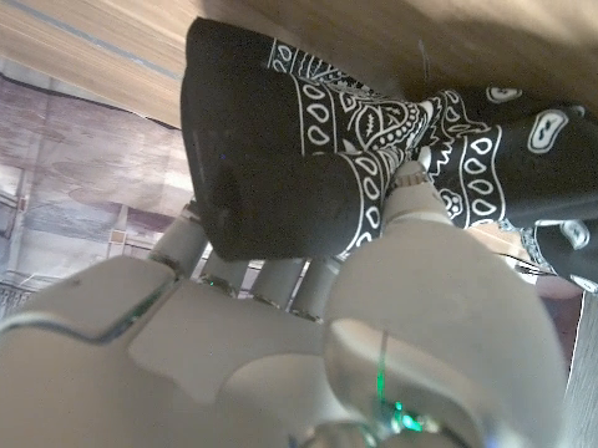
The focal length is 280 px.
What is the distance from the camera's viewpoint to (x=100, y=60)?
334 mm

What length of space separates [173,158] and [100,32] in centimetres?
29.3

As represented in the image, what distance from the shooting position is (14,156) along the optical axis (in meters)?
0.479

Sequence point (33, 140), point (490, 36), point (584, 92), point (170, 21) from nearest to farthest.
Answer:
1. point (490, 36)
2. point (584, 92)
3. point (170, 21)
4. point (33, 140)

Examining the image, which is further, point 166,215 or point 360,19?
point 166,215

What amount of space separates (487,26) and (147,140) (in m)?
0.558

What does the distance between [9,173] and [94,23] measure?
0.424 metres

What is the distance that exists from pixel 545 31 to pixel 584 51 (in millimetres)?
24

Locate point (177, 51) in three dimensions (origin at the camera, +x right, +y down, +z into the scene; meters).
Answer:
(-0.117, -0.152, 0.261)

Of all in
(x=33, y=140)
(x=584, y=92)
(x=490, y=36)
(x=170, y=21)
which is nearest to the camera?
(x=490, y=36)

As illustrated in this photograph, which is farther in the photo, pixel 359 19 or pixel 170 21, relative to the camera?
pixel 170 21

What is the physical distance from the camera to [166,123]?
1.777ft

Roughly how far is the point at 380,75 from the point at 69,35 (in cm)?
33.4

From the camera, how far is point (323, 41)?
0.630 ft

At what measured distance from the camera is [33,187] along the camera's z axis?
48.7 centimetres

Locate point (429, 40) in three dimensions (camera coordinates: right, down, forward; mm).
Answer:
(74, -97, 169)

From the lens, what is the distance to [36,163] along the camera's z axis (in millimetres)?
489

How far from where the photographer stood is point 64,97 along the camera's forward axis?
49.6 centimetres

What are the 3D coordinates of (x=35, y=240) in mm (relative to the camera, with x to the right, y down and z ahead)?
(-503, 30, 487)

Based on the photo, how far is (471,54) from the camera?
0.170 m

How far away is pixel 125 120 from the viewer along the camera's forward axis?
20.62 inches

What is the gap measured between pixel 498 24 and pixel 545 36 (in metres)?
0.023

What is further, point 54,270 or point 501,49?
point 54,270
